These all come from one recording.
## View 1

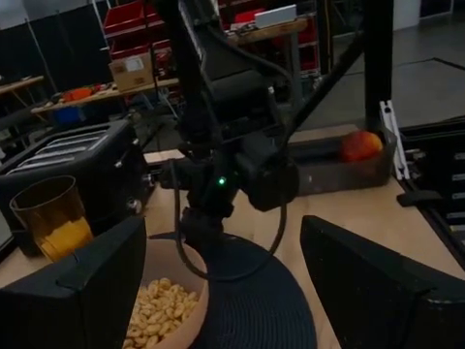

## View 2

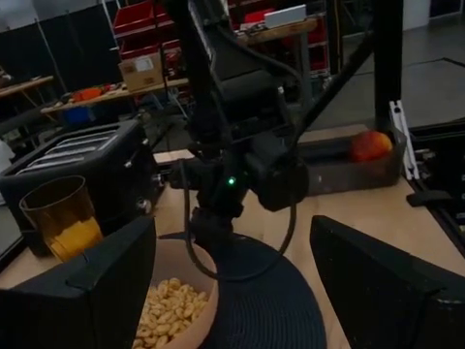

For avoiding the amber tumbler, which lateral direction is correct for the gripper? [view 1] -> Right.
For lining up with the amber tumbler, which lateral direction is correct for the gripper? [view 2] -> Left.
